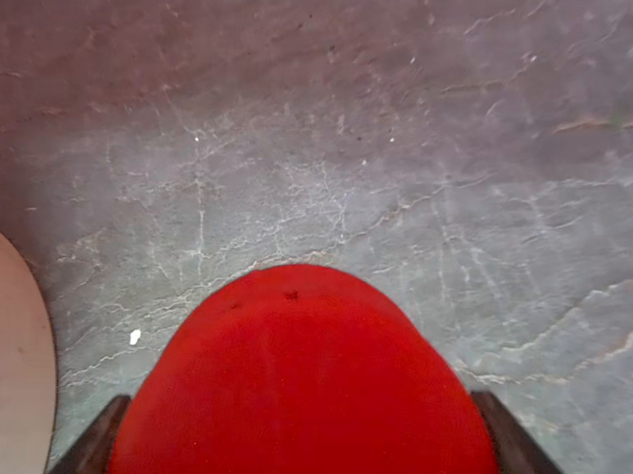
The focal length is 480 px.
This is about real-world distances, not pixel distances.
The distance separating point (56, 1) and point (589, 328) is roughly 36 cm.
From point (450, 167) to point (346, 85) it is 7 cm.
Of point (589, 328) and point (488, 472), the camera is farther from point (589, 328).
From the viewpoint of this photo, point (282, 306) is 8 cm away.
